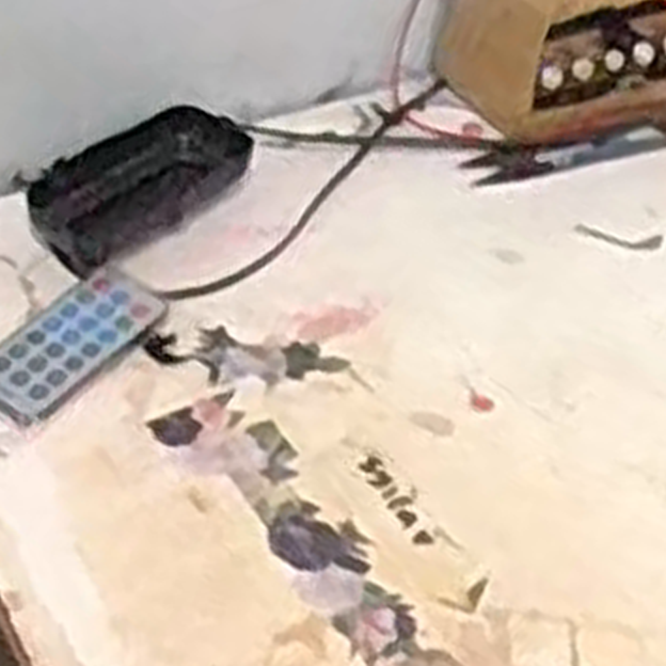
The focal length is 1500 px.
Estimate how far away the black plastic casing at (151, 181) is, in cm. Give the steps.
Edge pixels: (36, 237), (246, 129)
Physical span ≈ 10.9 cm
Span in the image = √((246 - 36)² + (237 - 129)²) = 236 px
Depth = focal length × physical span / span in the image = 1500 × 10.9 / 236 = 69.3 cm
